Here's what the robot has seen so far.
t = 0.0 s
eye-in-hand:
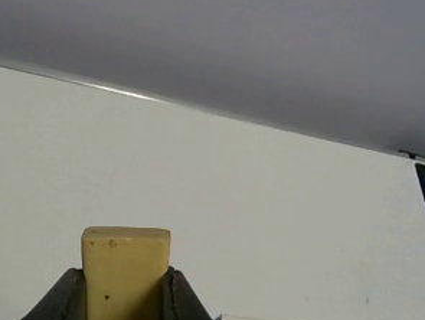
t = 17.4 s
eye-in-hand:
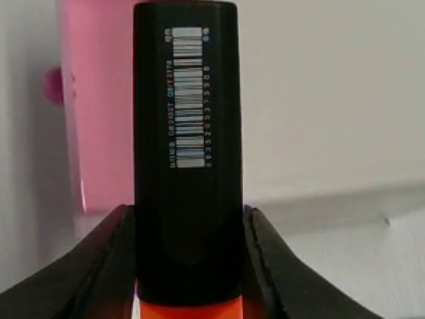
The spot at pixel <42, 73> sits 41 centimetres from the camera.
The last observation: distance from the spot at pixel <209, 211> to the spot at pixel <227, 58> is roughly 4 centimetres
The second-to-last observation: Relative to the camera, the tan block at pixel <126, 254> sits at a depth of 14 centimetres.
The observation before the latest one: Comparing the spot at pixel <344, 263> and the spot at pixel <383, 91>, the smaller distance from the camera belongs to the spot at pixel <344, 263>.
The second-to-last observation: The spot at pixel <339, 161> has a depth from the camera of 57 centimetres.
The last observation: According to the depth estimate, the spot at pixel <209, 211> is 14 centimetres from the camera.
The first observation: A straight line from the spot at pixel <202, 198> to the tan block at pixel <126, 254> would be 34 centimetres long.
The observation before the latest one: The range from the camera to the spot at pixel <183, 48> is 55 centimetres.
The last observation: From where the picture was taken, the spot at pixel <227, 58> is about 14 centimetres away.
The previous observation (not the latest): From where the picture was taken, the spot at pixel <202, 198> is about 48 centimetres away.
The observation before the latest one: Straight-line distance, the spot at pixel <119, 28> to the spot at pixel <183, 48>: 6 centimetres.
